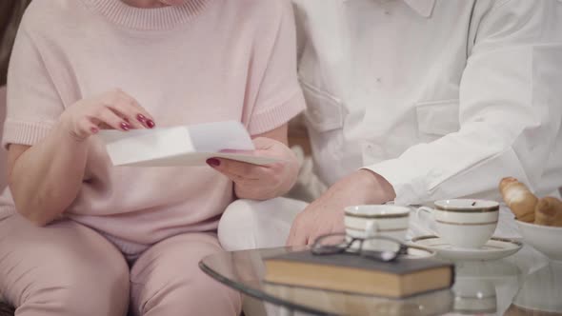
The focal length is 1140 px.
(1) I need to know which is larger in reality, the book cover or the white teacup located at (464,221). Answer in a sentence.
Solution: Taking the book cover and the white teacup located at (464,221) at their real sizes, the bigger is the book cover.
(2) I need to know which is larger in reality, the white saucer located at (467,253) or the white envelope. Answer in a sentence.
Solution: Taking the white saucer located at (467,253) and the white envelope at their real sizes, the bigger is the white envelope.
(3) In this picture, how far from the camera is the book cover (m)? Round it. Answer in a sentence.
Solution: Seen from the camera, the book cover lies at a depth of 1.3 m.
